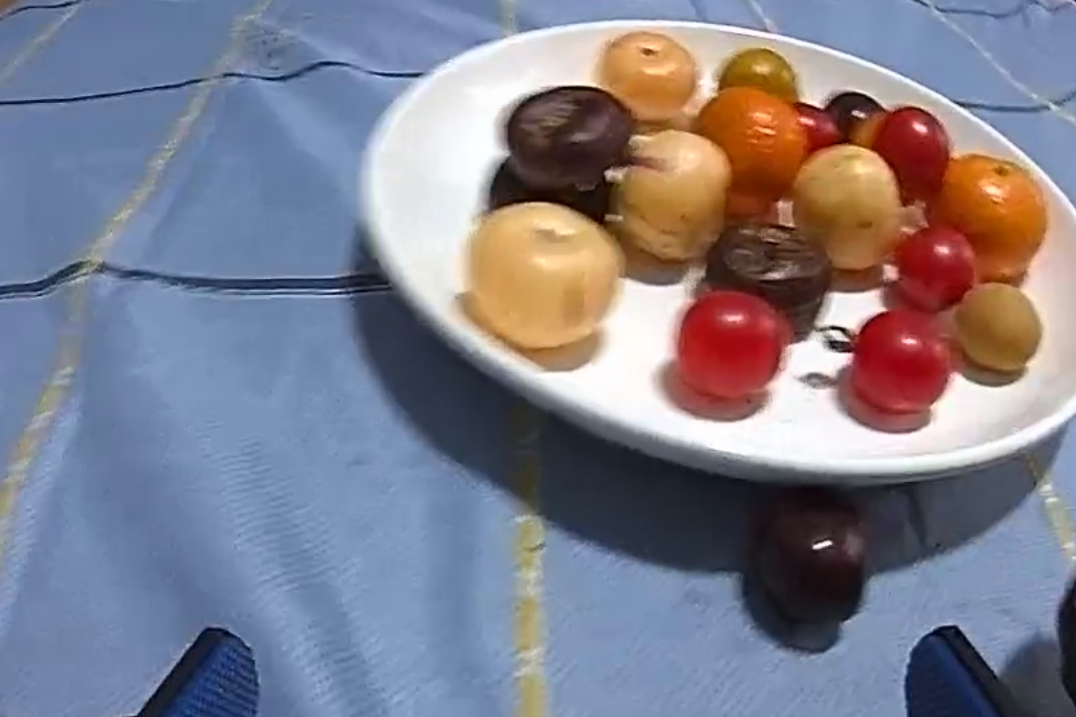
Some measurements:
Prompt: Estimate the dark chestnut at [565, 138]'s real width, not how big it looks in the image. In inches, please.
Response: 1.5 inches

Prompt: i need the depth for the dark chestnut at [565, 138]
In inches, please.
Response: 9.3 inches

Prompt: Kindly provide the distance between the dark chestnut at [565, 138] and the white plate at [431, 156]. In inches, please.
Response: 2.2 inches

